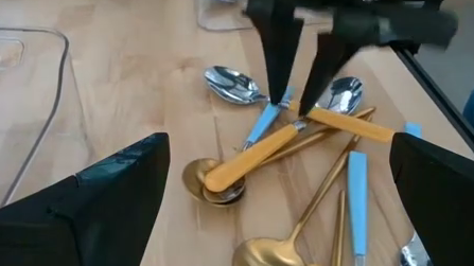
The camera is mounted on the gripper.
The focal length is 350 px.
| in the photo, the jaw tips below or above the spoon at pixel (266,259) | above |
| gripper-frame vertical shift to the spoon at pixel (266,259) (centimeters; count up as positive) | -12.0 |
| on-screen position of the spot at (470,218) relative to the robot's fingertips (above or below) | below |
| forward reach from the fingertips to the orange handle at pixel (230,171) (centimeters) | 13.5 |
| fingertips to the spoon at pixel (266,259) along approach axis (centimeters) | 7.5 |
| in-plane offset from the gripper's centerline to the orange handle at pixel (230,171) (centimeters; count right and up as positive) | [-2.3, -9.3] |
